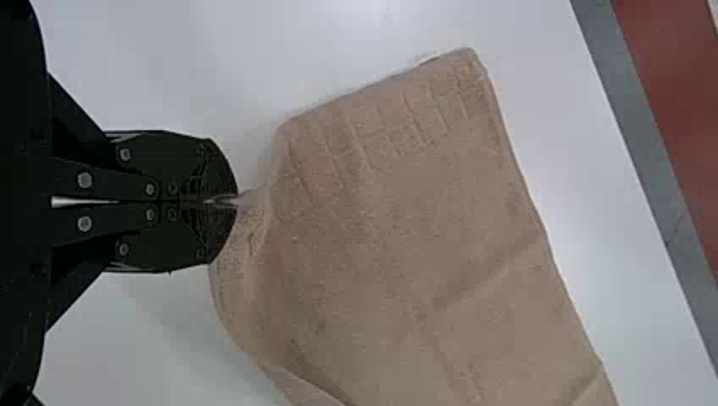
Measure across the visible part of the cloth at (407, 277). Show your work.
True size ~ 33.3 cm
Edges: (239, 344), (540, 225)
Size in the image = sqrt((540 - 239)**2 + (344 - 225)**2) = 324 px
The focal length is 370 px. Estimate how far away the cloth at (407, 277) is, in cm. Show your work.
Depth = focal length * true size / size in the image = 370 * 33.3 / 324 = 38.0 cm
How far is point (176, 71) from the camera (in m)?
0.27
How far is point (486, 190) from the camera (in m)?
0.39
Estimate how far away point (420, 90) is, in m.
0.35
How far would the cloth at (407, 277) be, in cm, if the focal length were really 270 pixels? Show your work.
Depth = focal length * true size / size in the image = 270 * 33.3 / 324 = 27.8 cm
